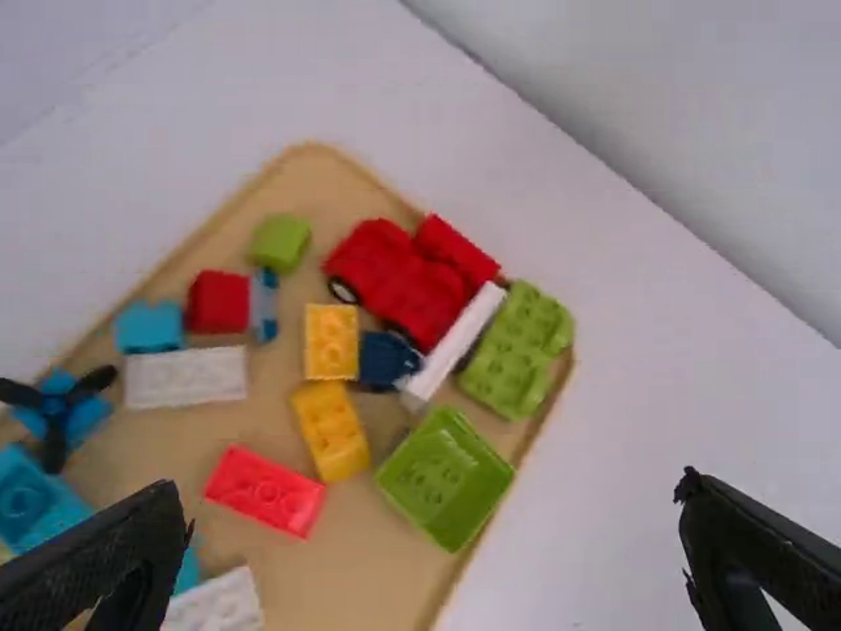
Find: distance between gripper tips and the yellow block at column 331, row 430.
226 mm
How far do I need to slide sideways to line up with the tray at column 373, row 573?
36 mm left
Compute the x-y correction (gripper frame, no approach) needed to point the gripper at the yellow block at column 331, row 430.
61 mm left, 124 mm down
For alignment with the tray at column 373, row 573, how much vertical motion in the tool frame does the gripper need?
202 mm down
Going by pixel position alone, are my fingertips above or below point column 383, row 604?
above
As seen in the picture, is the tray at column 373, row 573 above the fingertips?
no
